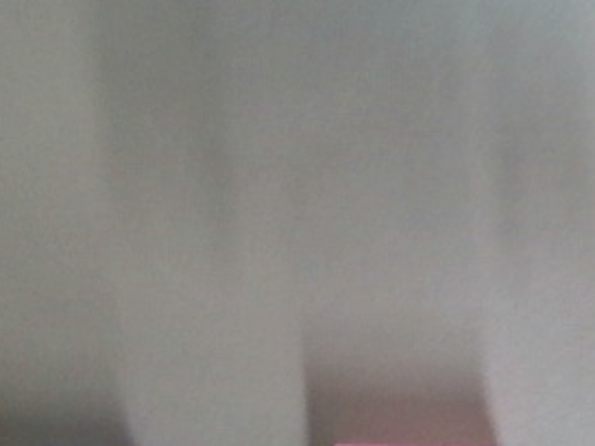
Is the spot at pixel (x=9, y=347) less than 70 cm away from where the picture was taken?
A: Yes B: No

A

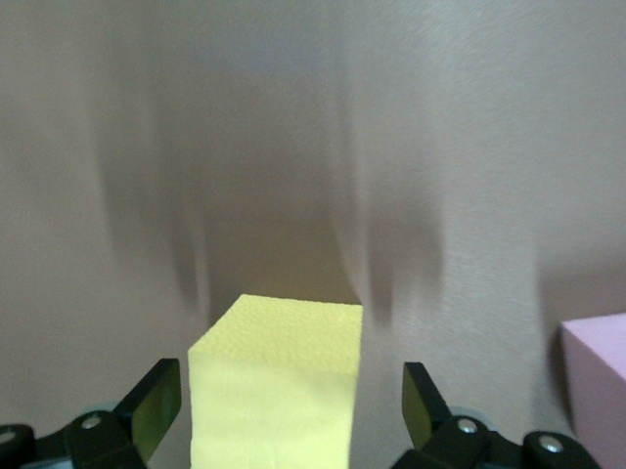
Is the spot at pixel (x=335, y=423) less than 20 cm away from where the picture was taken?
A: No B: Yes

B

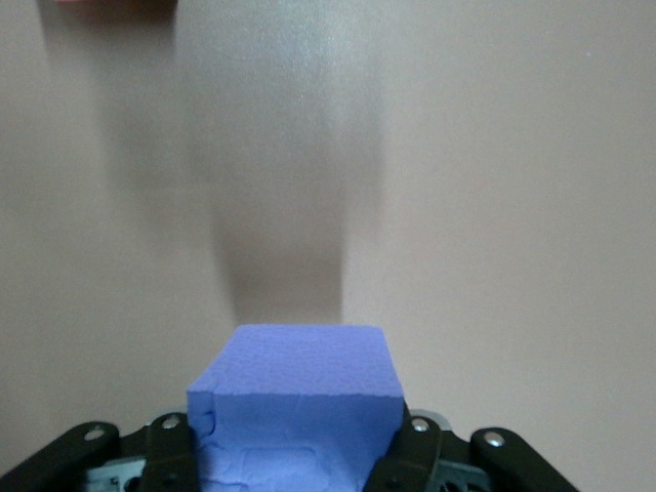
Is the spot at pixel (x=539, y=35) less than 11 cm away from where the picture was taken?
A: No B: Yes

A

